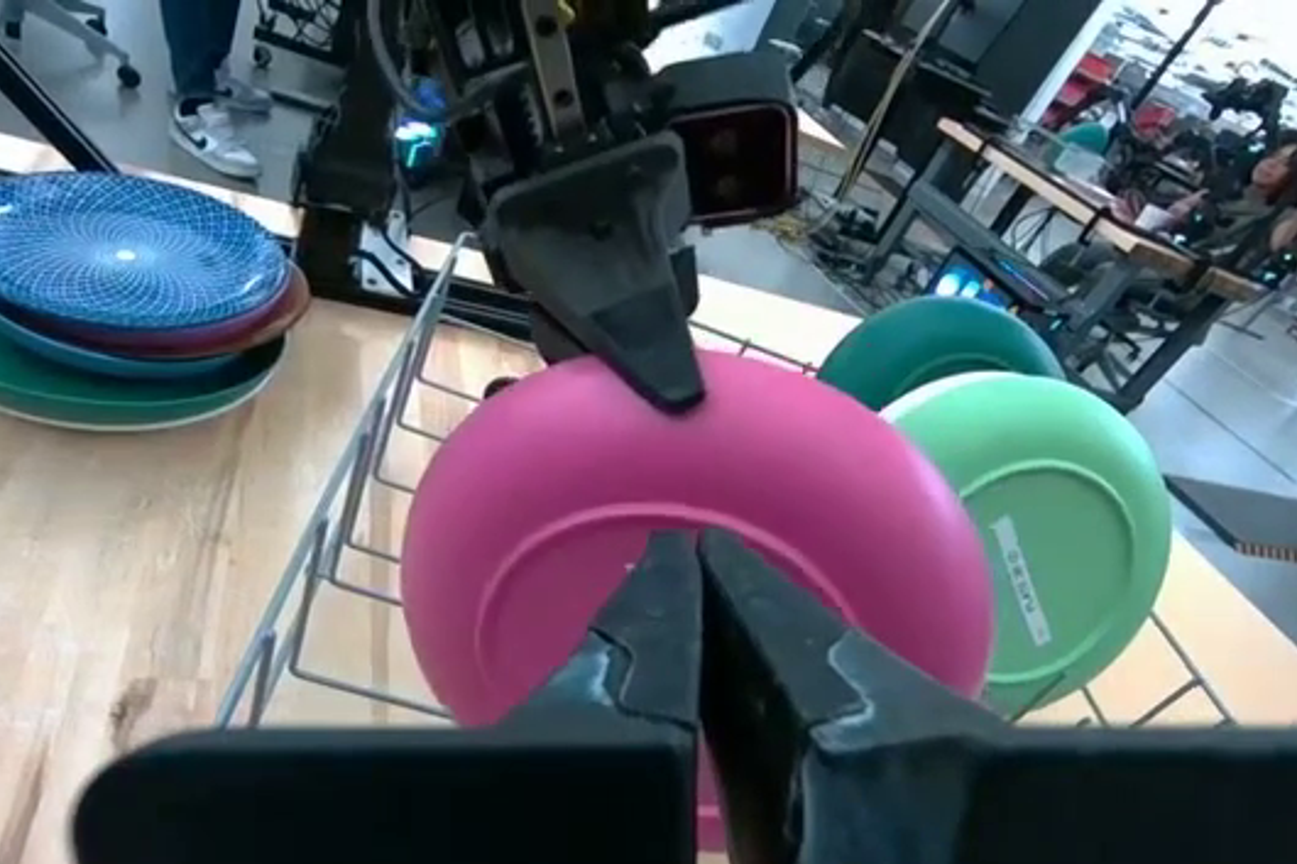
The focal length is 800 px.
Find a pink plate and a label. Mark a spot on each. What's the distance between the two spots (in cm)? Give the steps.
Pink plate: at (566, 473), depth ≈ 22.1 cm
Label: at (1011, 554), depth ≈ 51.2 cm
Difference across the image ≈ 28.0 cm
Depth difference = 51.2 − 22.1 = 29.1 cm
Total distance = √(difference across the image² + depth difference²) = √(28.0² + 29.1²) = 40.4 cm
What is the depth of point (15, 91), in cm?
58.5
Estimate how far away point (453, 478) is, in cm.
23.3
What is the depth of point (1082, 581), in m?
0.53
